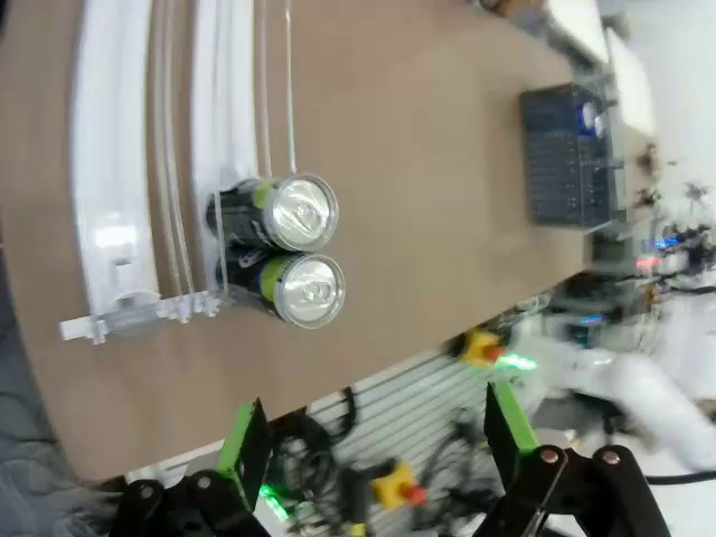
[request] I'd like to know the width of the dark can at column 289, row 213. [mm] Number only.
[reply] 48
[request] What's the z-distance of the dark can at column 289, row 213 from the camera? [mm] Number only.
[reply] 273
